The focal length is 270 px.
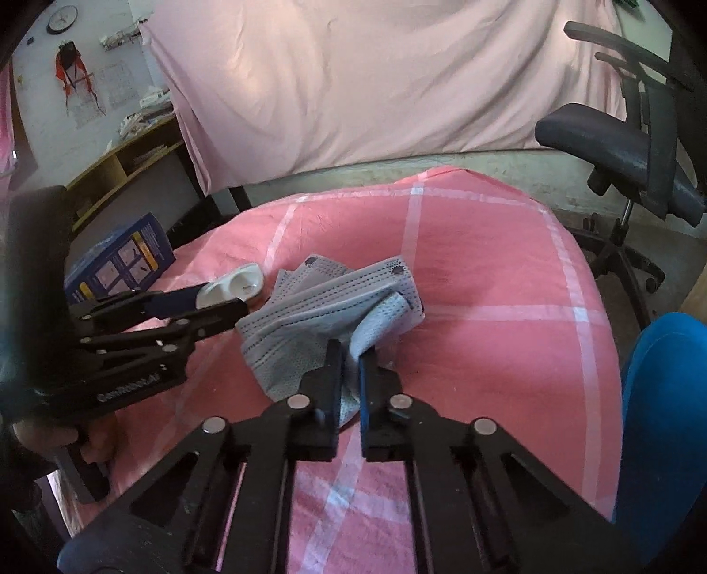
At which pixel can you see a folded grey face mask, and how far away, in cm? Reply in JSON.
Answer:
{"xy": [329, 309], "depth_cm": 11.7}

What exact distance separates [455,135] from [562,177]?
0.49 meters

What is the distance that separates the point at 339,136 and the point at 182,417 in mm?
1065

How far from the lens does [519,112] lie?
0.66 m

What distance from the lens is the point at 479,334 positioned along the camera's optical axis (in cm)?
11.6

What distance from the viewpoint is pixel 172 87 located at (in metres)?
0.80

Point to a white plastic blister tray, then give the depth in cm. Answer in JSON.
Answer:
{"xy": [237, 283], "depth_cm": 18.4}

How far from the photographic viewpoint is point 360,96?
0.82 m

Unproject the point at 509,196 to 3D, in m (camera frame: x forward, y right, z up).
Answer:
(0.181, 0.127, 0.068)

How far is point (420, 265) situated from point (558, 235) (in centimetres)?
10.8

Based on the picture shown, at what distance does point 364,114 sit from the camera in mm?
869

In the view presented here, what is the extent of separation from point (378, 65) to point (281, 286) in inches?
37.00

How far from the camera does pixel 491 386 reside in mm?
97

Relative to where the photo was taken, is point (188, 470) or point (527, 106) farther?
point (527, 106)

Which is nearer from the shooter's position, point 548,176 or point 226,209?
point 548,176

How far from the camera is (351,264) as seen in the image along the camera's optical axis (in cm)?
17.2

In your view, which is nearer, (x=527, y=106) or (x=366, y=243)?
(x=366, y=243)

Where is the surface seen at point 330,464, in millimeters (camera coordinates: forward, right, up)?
(92, -7, -74)

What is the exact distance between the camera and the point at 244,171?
1153mm
